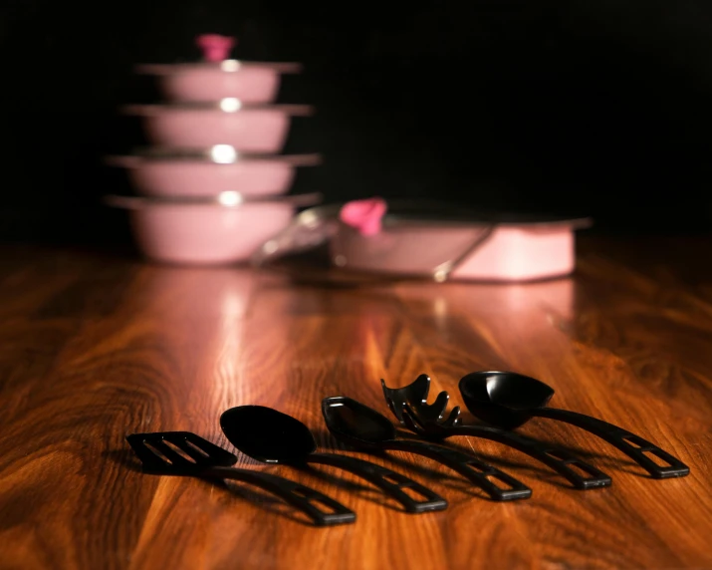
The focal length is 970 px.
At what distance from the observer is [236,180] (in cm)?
185

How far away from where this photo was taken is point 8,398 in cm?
91

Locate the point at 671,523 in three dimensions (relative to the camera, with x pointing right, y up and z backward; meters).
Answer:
(0.19, -0.14, -0.58)

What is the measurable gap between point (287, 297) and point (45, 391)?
0.63 meters

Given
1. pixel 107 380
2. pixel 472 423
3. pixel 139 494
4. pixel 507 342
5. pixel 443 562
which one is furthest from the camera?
pixel 507 342

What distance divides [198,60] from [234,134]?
0.54 ft

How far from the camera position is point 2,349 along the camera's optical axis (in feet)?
3.74

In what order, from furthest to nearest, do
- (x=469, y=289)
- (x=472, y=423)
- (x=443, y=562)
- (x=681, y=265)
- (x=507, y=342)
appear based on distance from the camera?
1. (x=681, y=265)
2. (x=469, y=289)
3. (x=507, y=342)
4. (x=472, y=423)
5. (x=443, y=562)

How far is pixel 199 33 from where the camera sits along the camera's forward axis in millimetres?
2277

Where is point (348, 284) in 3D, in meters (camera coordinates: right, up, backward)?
(-0.01, 0.00, -1.65)

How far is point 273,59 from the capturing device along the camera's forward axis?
2297mm

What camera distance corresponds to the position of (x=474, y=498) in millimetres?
625

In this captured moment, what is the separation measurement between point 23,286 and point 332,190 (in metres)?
0.88

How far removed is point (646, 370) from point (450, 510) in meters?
0.49

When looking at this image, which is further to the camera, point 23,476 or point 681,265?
point 681,265

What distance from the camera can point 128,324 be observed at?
1298 mm

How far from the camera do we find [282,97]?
7.63ft

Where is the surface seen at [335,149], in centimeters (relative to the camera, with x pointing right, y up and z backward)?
(-5, 32, -233)

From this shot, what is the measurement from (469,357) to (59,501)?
57 centimetres

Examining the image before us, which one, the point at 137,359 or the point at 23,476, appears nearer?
the point at 23,476

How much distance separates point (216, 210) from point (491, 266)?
534 millimetres

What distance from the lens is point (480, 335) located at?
1218 mm

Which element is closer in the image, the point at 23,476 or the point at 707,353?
the point at 23,476
